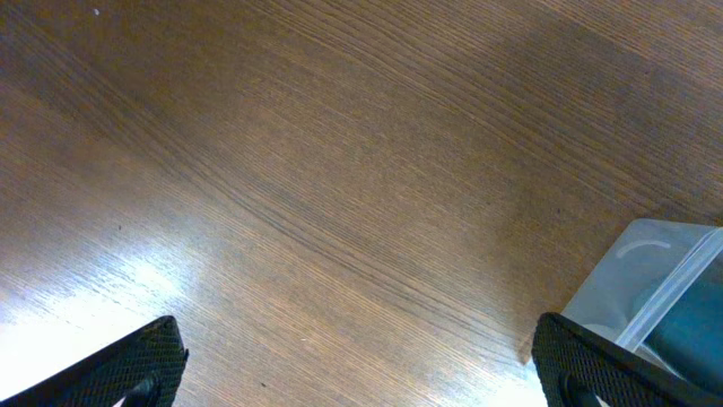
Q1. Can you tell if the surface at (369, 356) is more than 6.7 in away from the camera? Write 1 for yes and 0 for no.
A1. 1

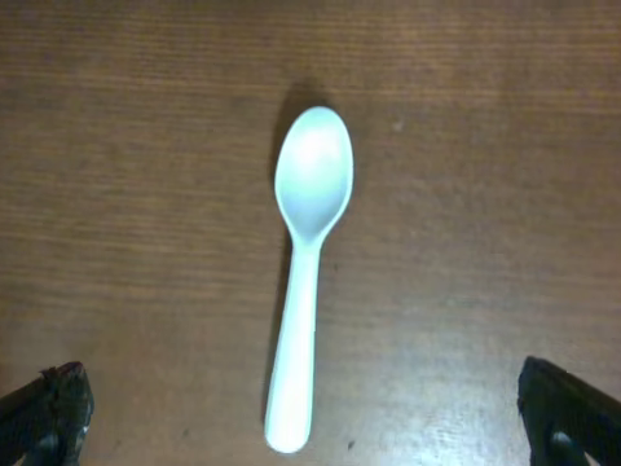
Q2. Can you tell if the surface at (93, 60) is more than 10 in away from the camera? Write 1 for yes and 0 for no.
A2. 0

